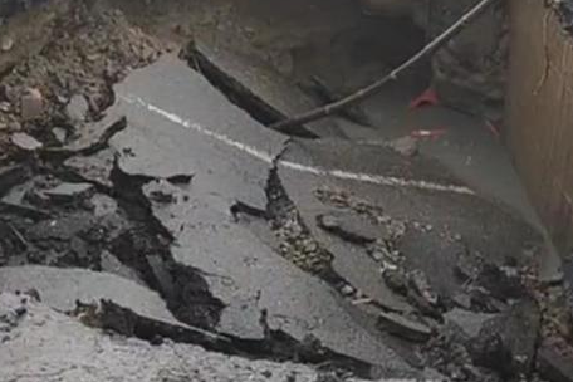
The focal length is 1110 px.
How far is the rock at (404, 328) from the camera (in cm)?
545.9
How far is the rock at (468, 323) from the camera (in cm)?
582.4
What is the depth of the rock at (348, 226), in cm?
650.0
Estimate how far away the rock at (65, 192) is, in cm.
546.1
